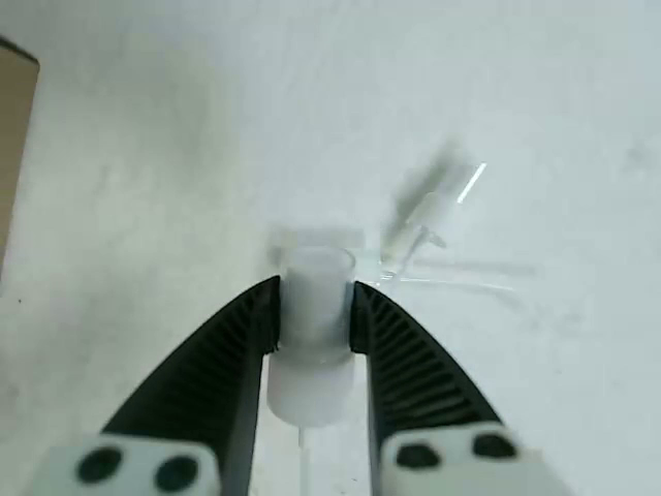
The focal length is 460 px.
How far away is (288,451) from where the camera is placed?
0.793ft

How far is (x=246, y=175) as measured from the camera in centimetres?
21.8

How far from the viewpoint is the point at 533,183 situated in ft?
0.824

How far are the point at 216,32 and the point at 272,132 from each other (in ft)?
0.157

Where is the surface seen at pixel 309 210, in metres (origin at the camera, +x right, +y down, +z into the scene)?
(-0.015, -0.019, 0.227)

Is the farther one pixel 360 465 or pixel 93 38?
pixel 360 465

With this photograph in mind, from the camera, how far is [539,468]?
0.074 meters

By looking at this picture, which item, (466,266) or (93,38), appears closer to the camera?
(93,38)

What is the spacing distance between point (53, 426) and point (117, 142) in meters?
0.132

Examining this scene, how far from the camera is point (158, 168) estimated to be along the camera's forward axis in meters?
0.208

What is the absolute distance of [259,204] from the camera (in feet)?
0.727

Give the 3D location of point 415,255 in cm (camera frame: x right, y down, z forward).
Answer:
(3.9, 0.4, 24.1)

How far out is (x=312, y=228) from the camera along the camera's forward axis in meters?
0.227

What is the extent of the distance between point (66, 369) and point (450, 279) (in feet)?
0.625

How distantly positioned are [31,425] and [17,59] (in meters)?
0.156

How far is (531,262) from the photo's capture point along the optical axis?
257 mm

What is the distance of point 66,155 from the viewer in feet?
0.646

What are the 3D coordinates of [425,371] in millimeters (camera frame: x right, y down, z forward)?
(19, 27, 102)

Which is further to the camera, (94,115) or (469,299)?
(469,299)

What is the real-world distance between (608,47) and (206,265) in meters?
0.243
